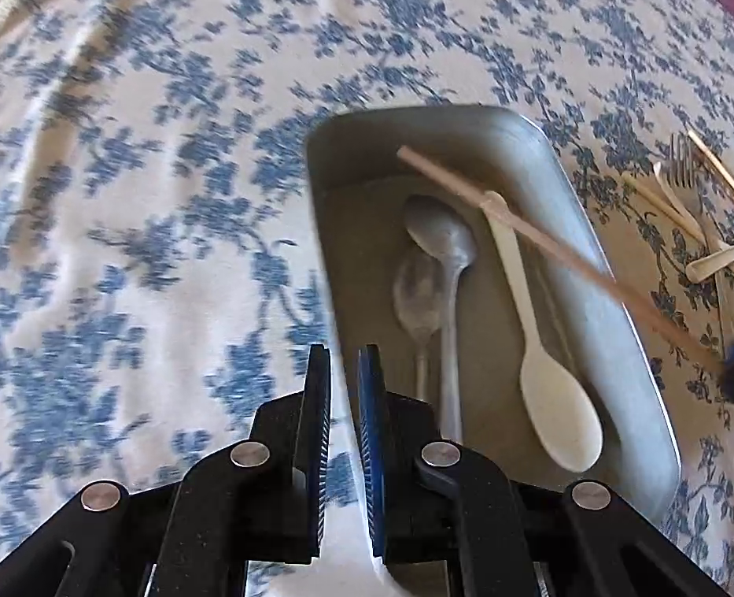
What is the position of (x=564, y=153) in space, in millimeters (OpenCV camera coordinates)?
(132, -92, 292)

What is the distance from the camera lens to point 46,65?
0.293 meters

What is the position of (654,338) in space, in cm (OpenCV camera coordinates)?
(16.2, 2.7, 23.9)

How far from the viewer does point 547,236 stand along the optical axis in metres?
0.224

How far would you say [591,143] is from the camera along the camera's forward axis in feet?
0.988

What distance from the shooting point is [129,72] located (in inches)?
11.55

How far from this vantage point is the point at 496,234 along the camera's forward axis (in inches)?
9.74

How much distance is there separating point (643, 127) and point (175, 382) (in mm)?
365

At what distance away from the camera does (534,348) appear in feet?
0.727

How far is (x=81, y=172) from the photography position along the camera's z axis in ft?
0.826

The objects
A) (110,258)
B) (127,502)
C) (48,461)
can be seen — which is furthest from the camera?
(110,258)

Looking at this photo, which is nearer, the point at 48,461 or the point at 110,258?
the point at 48,461

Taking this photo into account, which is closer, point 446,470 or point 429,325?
point 446,470

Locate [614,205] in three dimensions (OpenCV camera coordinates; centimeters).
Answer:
(15.9, -5.5, 27.7)

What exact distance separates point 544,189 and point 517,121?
3.7 cm

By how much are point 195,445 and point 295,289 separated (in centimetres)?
8.8

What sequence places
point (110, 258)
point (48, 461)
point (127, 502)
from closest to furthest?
point (127, 502)
point (48, 461)
point (110, 258)

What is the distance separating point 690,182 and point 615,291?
194 mm

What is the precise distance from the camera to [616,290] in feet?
0.602

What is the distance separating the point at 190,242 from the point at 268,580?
168 mm

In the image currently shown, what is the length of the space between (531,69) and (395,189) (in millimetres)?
179

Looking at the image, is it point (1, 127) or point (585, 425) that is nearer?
point (585, 425)

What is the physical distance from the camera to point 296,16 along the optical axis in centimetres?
33.6
